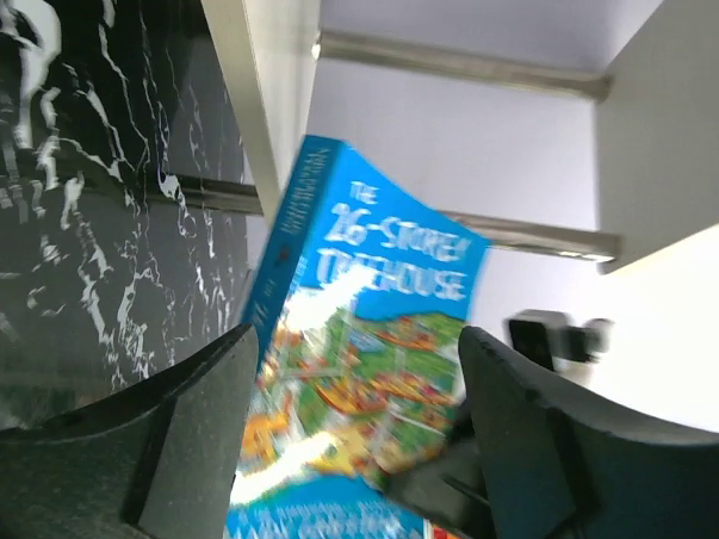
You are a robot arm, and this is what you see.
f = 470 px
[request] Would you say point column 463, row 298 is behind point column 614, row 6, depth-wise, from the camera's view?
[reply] No.
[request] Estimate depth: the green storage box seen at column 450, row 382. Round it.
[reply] I can't find the green storage box in this picture.
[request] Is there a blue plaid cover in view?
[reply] No.
